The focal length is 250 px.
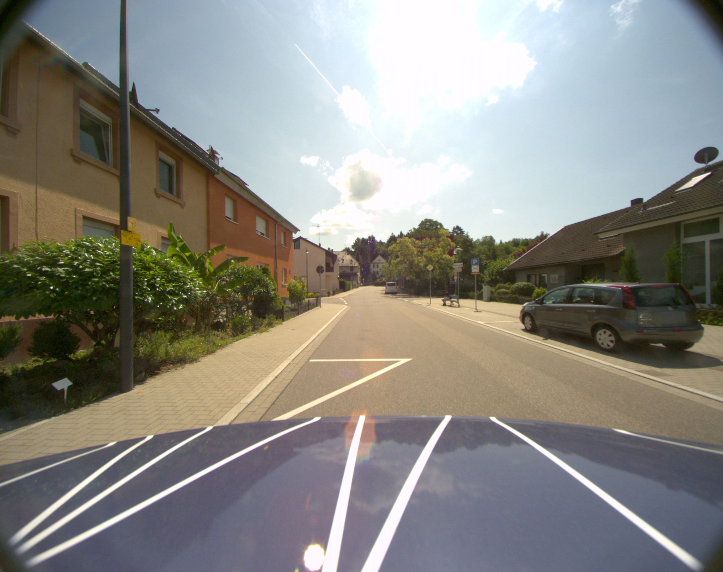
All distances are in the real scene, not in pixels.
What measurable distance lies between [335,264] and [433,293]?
20.6m

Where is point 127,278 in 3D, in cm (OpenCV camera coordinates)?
(-361, -16, 390)

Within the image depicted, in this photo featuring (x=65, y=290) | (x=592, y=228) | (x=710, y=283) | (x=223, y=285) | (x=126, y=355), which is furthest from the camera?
(x=592, y=228)

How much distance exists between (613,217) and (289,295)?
27.8m

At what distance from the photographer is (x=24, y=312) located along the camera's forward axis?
3161mm

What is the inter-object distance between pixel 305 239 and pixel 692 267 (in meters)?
37.5

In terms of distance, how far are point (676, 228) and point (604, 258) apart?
341 cm

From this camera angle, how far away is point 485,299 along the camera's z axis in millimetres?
22820

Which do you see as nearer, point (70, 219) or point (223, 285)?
point (70, 219)

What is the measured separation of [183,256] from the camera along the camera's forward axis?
7.43 metres

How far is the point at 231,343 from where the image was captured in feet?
24.2

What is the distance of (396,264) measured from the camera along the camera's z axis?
140 ft

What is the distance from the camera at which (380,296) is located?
3742cm

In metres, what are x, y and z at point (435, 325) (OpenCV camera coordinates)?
(3.13, 1.57, 10.90)

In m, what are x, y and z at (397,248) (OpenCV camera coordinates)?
(5.29, -6.31, 39.48)

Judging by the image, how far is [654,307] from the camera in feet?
18.5

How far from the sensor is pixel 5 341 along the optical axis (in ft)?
14.0

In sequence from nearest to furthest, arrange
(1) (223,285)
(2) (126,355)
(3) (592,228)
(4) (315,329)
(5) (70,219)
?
1. (2) (126,355)
2. (5) (70,219)
3. (1) (223,285)
4. (4) (315,329)
5. (3) (592,228)

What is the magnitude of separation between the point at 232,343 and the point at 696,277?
67.8ft

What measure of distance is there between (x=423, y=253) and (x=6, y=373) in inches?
1581

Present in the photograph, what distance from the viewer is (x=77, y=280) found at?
358cm

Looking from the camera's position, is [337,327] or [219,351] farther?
[337,327]

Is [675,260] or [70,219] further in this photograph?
[675,260]
